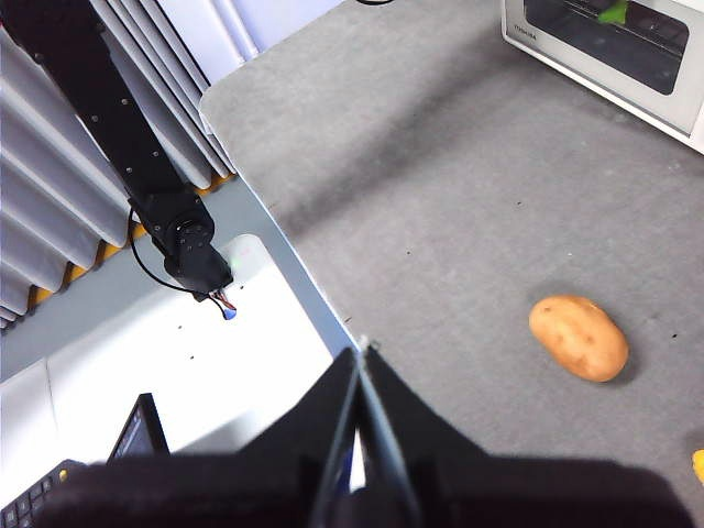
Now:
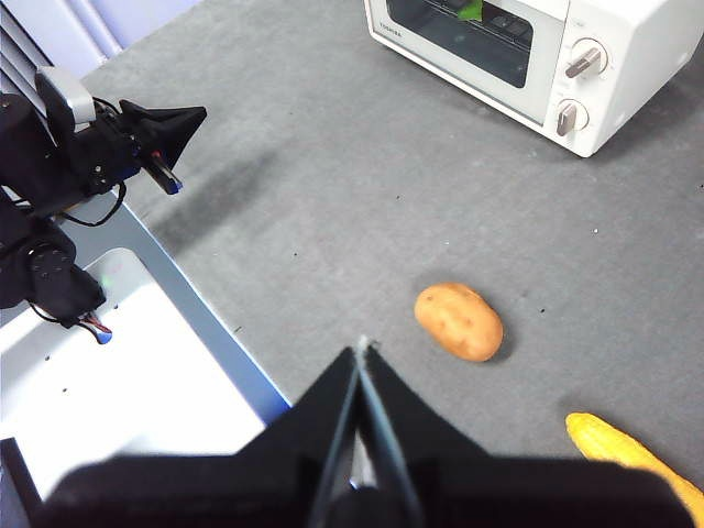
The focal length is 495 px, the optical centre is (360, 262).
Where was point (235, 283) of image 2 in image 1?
[349, 275]
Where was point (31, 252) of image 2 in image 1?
[179, 228]
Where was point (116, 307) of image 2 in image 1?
[241, 287]
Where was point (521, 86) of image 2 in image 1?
[668, 92]
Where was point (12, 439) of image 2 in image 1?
[149, 394]
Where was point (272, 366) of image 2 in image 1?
hidden
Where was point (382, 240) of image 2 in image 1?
[498, 245]
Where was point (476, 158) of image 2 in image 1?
[609, 167]
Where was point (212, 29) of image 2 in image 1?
[345, 32]
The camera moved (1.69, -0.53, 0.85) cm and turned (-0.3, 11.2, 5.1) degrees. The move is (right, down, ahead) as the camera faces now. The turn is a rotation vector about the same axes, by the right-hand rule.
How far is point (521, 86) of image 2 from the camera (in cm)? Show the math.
In image 1: (668, 92)
Lens distortion: small
Without the rotation = (668, 92) rotated by (0.3, -11.2, -5.1) degrees = (533, 84)
Disparity in x = 533 − 521 = 12 px
Pixels from centre = 533 − 360 = 173 px
Depth = (focal length × move right − pixels from centre × move ahead) / disparity = (495 × 1.69 − 173 × 0.85) / 12 = (836.55 − 147.05) / 12 = 689.5 / 12 = 57.5 cm
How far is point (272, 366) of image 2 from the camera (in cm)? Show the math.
In image 1: hidden, so can't triangulate
Depth ≈ 52.7 cm
